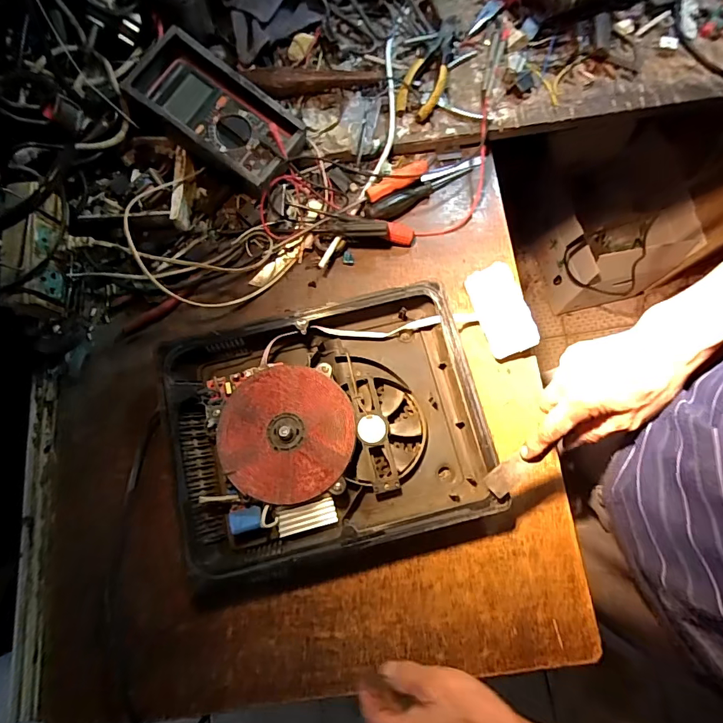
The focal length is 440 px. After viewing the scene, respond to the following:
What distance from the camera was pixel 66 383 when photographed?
53.3 cm

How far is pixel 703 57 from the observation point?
0.600 metres

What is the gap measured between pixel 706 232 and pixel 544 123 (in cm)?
75.7

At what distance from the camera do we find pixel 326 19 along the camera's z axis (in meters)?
0.612

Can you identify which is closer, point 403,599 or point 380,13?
point 403,599

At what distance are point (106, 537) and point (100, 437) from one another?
111mm

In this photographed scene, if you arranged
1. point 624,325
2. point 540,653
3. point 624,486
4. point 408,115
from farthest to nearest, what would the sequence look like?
point 624,325
point 408,115
point 540,653
point 624,486

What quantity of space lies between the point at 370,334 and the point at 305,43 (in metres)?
0.421

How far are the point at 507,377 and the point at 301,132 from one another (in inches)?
15.43

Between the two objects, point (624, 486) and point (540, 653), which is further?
point (540, 653)

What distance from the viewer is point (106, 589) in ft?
1.531

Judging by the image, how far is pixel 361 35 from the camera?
61.0 centimetres

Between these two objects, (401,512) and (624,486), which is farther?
(401,512)

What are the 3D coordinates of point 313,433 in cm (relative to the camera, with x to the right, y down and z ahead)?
(-5.2, 7.8, 47.3)

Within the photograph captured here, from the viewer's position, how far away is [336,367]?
515mm

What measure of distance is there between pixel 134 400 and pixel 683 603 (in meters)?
0.557

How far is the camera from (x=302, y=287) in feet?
1.845

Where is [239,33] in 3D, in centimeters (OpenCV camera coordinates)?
(-16.7, -45.0, 60.0)

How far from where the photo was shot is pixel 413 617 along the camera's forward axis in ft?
1.523

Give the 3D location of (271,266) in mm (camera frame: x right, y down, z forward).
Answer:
(-117, -124, 569)

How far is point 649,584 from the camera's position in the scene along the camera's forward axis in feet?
1.189

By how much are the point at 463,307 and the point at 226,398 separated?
1.009 ft

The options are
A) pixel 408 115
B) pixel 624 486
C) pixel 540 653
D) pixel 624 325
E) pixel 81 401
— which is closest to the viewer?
pixel 624 486
